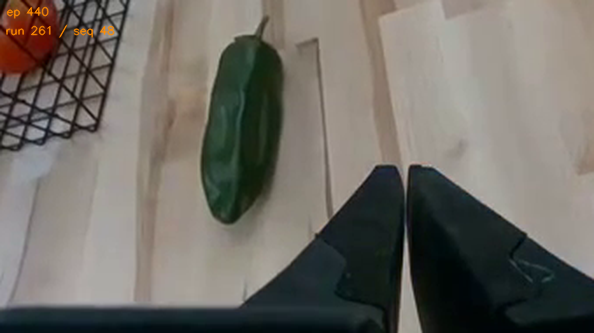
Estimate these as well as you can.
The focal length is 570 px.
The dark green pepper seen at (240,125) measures 0.045 metres across.
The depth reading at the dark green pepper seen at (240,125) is 0.339 metres.
